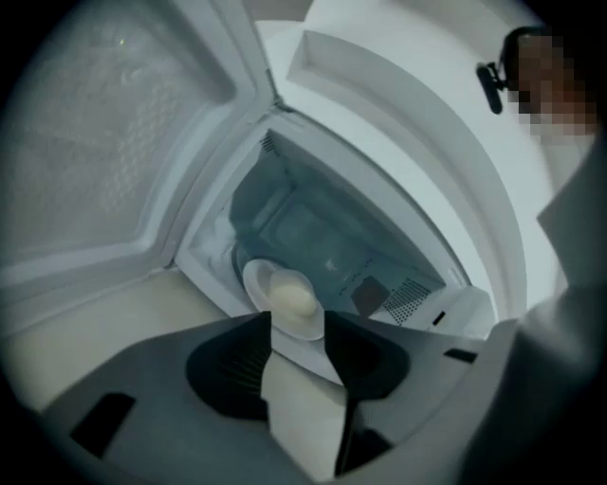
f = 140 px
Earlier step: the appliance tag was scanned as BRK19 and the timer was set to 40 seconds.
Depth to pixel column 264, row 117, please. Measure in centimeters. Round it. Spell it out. Eleven centimetres.
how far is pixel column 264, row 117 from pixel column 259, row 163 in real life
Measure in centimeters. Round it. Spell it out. Six centimetres.
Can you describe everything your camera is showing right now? A white appliance that looks like a microwave stands with its door swung open to the left, showing a bluish-grey interior. A small white dish with a pale, rounded item on it is near the opening, just beyond your dark gripper jaws. A curved white surface runs behind the appliance, and a pixelated patch beside a black object is in the upper right corner.
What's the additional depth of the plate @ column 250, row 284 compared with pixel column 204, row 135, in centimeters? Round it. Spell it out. Eight centimetres.
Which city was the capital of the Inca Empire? Cusco was the capital of the Inca Empire.
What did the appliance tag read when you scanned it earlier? The appliance tag read BRK19.
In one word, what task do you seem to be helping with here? Microwaving
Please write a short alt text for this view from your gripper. Dark gripper jaws in front of an open microwave-like appliance, with a pale item on a small white dish at its opening.
